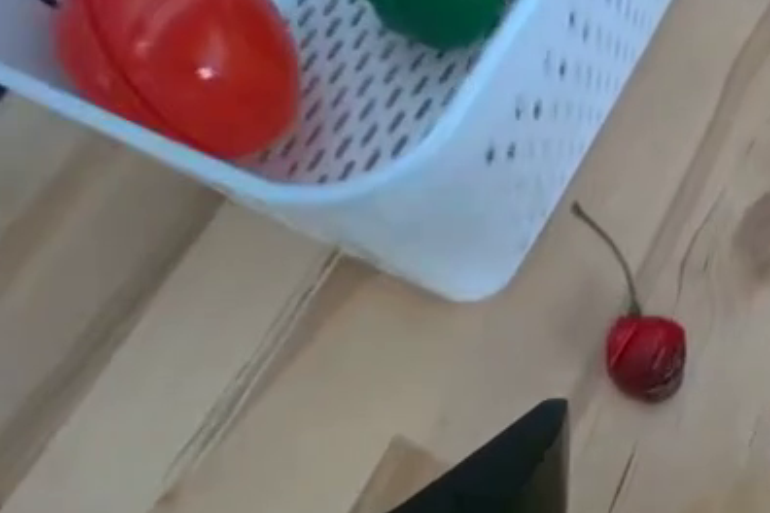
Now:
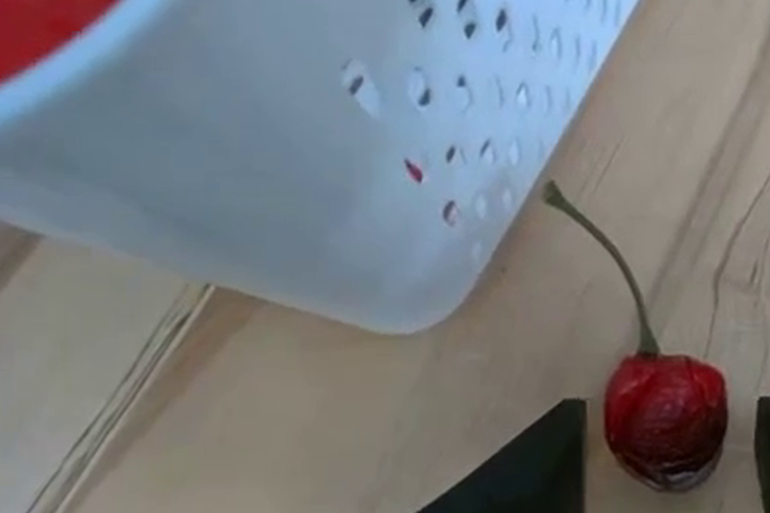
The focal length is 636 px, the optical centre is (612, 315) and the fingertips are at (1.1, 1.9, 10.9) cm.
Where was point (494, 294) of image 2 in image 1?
[530, 275]
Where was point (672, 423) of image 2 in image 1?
[650, 359]
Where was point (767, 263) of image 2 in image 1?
[715, 257]
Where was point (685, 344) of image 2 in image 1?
[659, 310]
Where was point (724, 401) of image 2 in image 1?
[684, 347]
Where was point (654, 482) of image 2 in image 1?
[638, 397]
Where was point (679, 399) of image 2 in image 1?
[655, 344]
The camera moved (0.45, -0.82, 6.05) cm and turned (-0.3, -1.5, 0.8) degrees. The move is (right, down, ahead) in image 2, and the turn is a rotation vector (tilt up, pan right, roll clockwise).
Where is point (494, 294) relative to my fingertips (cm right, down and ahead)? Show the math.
In image 1: (530, 275)
Lens distortion: small
With the camera's turn undone = (530, 275) rotated by (0.3, 1.5, -0.8) degrees = (546, 273)
Parallax in x = 546 - 494 = 52 px
Pixels from centre = 546 - 612 = -66 px
Depth = (focal length · move right - pixels from centre · move ahead) / parallax = (636 · 0.45 - (-66) · 6.05) / 52 = (286.2 - (-399.3)) / 52 = 685.5 / 52 = 13.2 cm
Right of the camera = (x - centre x) · depth / focal length = (494 - 612) · 13.2 / 636 = -2.4 cm
Down from the camera = (y - centre y) · depth / focal length = (294 - 315) · 13.2 / 636 = -0.4 cm
Offset = (right, down, depth) - fingertips = (-2.4, -0.4, 13.2) - (1.1, 1.9, 10.9) = (-3.5, -2.3, 2.3) cm
Between the fingers? no
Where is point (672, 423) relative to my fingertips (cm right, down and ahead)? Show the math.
In image 1: (650, 359)
Lens distortion: small
With the camera's turn undone = (650, 359) rotated by (0.3, 1.5, -0.8) degrees = (667, 355)
Parallax in y = 355 - 423 = -68 px
Pixels from centre = 355 - 315 = 40 px
Depth = (focal length · move down - pixels from centre · move ahead) / parallax = (636 · (-0.82) - 40 · 6.05) / (-68) = (-521.52 - 242) / (-68) = -763.52 / (-68) = 11.2 cm
Right of the camera = (x - centre x) · depth / focal length = (672 - 612) · 11.2 / 636 = 1.1 cm
Down from the camera = (y - centre y) · depth / focal length = (423 - 315) · 11.2 / 636 = 1.9 cm
Offset = (right, down, depth) - fingertips = (1.1, 1.9, 11.2) - (1.1, 1.9, 10.9) = (0.0, 0.0, 0.3) cm
Between the fingers? yes
